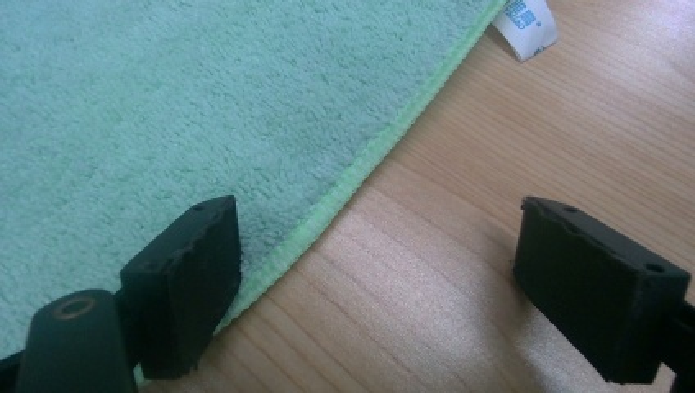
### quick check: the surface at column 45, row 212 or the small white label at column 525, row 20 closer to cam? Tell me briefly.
Looks like the surface at column 45, row 212.

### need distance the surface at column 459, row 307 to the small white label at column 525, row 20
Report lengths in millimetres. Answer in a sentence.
It comes to 110 mm.

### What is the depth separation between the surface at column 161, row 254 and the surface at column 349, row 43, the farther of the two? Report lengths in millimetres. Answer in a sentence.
I'd say 67 mm.

